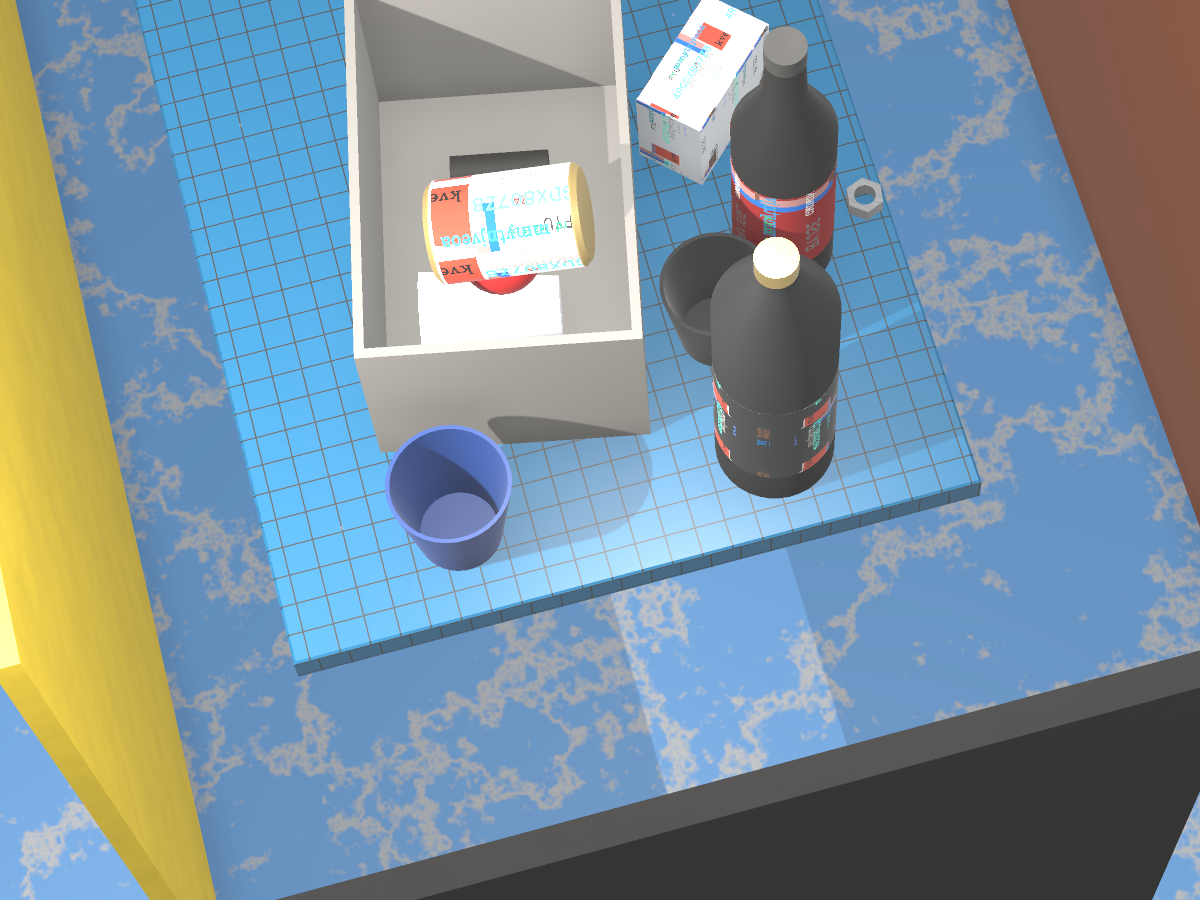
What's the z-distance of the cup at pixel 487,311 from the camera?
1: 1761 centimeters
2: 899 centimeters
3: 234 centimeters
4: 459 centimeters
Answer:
3: 234 centimeters
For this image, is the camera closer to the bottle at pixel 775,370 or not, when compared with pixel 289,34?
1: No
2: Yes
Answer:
2: Yes
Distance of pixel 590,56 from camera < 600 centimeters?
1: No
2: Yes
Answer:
2: Yes
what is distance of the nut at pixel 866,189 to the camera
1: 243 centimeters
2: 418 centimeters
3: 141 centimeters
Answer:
1: 243 centimeters
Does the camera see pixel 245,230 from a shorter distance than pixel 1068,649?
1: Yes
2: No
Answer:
1: Yes
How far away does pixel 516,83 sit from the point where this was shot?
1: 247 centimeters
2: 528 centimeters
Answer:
1: 247 centimeters
